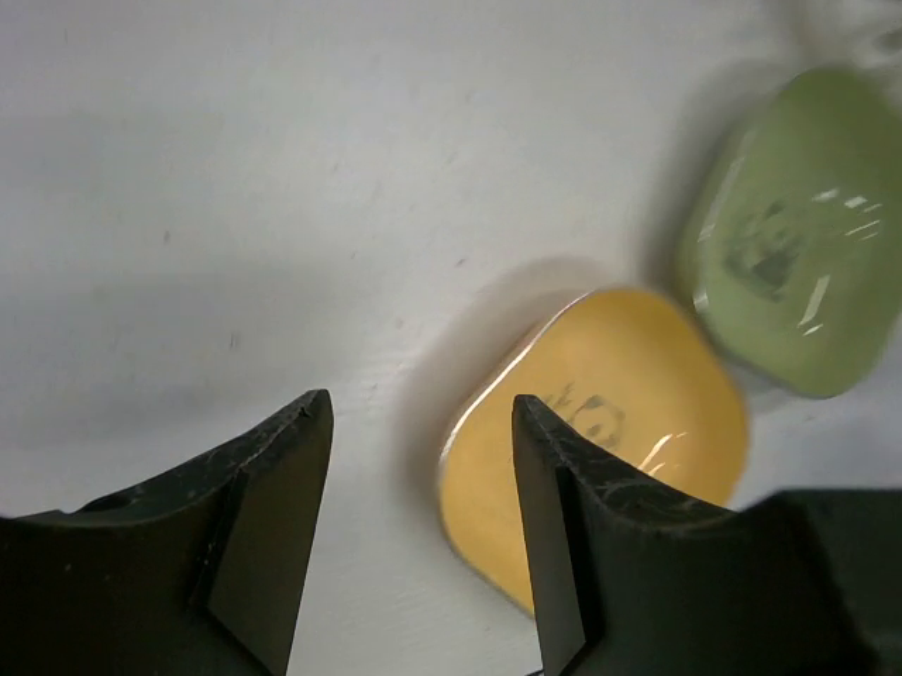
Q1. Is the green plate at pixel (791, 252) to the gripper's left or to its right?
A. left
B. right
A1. B

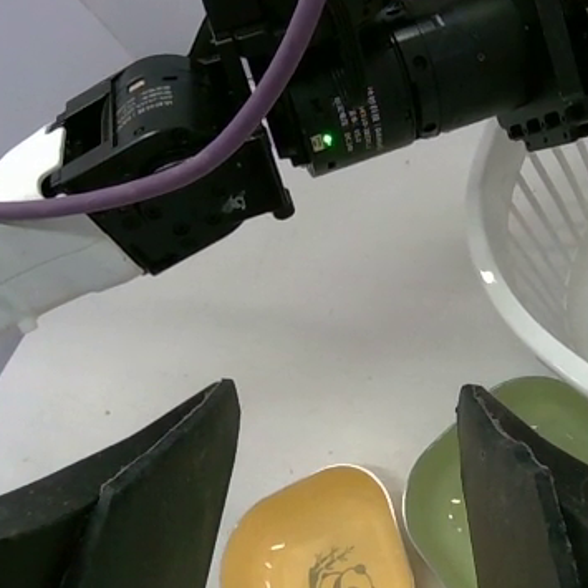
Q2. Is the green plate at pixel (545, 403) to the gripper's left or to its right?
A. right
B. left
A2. A

